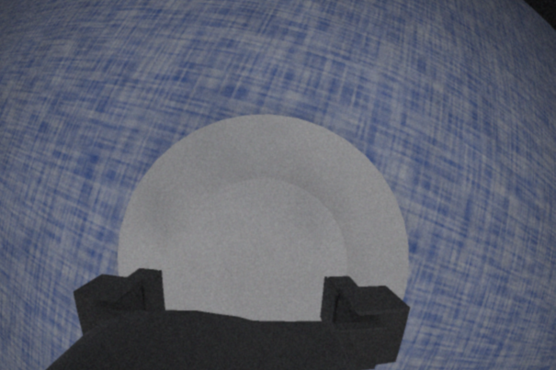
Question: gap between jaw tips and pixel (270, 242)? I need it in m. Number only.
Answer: 0.059

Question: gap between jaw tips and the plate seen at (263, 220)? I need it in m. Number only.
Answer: 0.066

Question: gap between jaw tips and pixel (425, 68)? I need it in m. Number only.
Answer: 0.258

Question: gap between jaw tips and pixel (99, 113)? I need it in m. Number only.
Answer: 0.204

